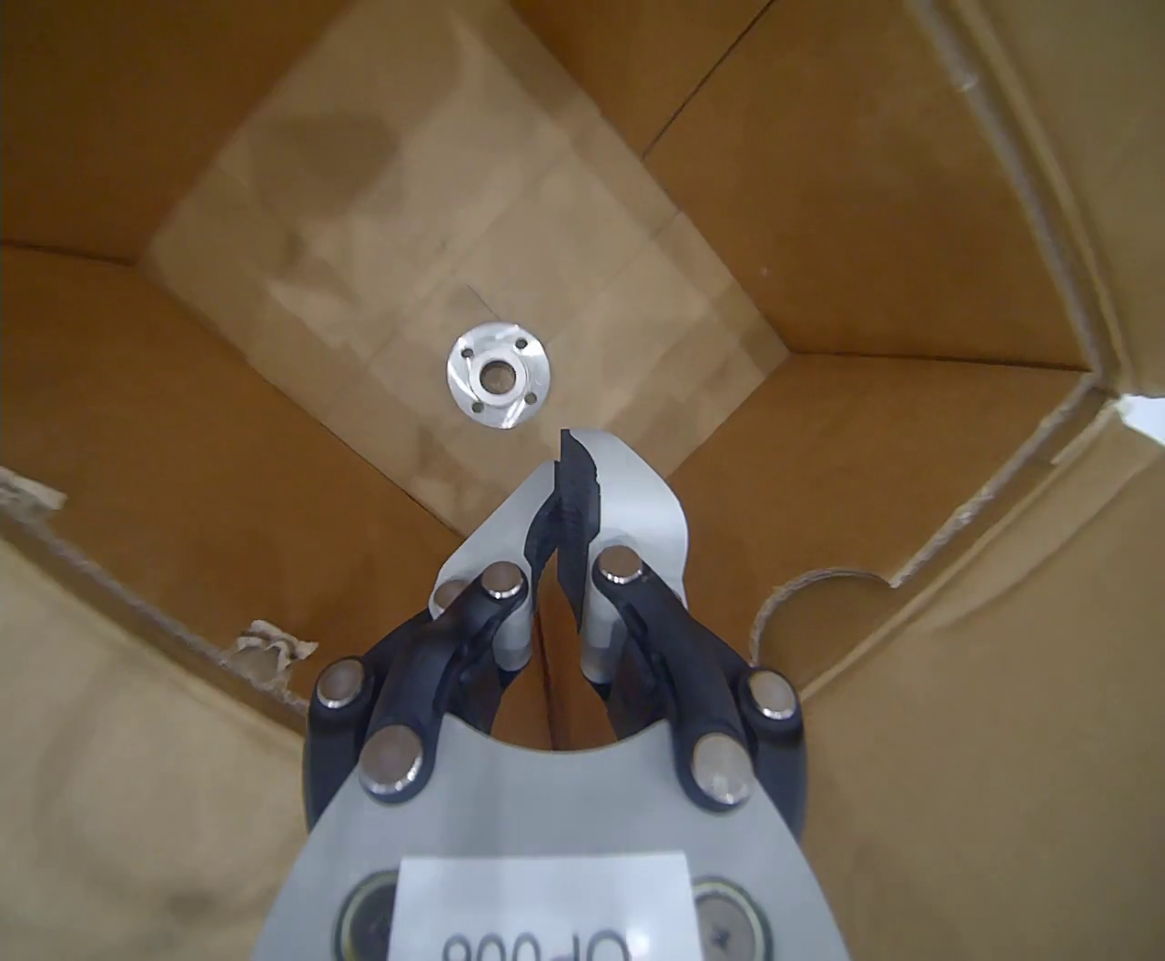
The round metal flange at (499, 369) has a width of 2 in.
